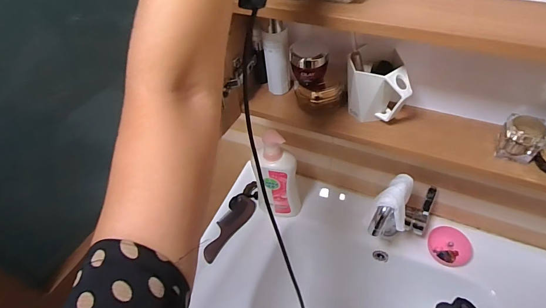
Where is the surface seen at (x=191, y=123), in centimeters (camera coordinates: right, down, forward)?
(-6.0, -2.3, 24.4)

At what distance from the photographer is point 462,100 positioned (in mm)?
549

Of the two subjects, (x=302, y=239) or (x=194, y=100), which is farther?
(x=302, y=239)

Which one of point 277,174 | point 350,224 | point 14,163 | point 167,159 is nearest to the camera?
point 167,159

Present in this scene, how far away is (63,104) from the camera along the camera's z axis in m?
0.565

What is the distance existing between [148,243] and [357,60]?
43.1cm

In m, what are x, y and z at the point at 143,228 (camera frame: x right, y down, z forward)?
(-0.082, 0.047, 0.209)

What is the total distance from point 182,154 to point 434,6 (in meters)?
0.363

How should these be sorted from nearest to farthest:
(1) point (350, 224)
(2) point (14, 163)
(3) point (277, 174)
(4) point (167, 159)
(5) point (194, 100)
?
(4) point (167, 159) < (5) point (194, 100) < (2) point (14, 163) < (3) point (277, 174) < (1) point (350, 224)

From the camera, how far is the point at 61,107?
0.564 m

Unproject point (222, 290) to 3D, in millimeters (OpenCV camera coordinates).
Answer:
(-116, 312, 758)

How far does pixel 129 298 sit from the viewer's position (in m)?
0.197

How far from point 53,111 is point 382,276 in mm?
774

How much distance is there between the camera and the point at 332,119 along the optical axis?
574 mm

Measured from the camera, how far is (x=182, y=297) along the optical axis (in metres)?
0.219

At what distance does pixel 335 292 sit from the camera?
83.0 cm

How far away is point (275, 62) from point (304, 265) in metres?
0.507

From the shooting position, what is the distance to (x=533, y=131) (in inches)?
18.50

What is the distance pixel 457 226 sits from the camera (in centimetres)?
77.7

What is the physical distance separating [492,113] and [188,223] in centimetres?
52.9

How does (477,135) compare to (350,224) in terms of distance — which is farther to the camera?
(350,224)

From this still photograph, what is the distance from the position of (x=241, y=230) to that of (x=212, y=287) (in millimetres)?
152

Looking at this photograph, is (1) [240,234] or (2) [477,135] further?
(1) [240,234]
